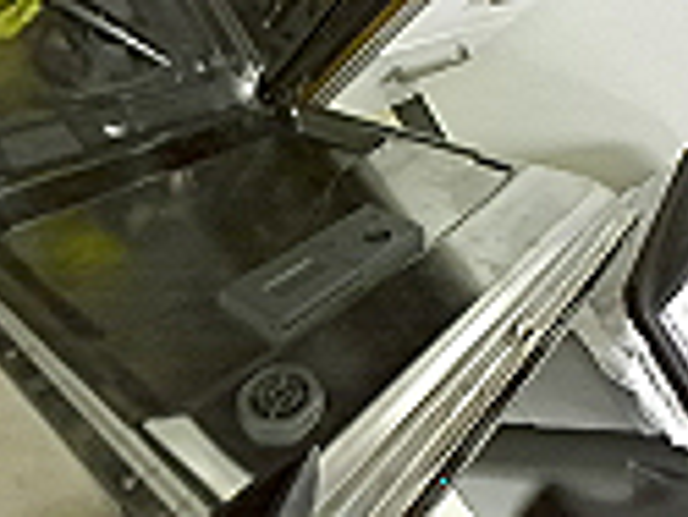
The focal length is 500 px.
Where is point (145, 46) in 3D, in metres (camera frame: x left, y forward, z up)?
(0.325, 0.859, 0.351)

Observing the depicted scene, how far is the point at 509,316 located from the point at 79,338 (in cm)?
34.0

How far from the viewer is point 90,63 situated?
80.4 cm

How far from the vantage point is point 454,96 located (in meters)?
1.248

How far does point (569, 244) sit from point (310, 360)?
283mm

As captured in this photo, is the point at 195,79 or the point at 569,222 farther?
the point at 195,79

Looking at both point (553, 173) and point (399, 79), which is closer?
point (553, 173)

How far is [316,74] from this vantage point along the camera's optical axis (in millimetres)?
849

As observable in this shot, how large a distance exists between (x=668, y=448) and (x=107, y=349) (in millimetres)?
747

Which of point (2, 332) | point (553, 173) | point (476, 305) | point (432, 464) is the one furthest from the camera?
point (553, 173)

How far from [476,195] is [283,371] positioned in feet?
1.123

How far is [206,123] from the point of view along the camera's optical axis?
2.769ft

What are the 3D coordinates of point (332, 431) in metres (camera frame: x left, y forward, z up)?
(0.006, 0.307, -0.106)

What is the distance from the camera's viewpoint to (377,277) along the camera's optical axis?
1.411ft

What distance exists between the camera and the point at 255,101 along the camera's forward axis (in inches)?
36.22

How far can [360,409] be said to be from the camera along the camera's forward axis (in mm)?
320

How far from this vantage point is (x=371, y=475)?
0.970 ft
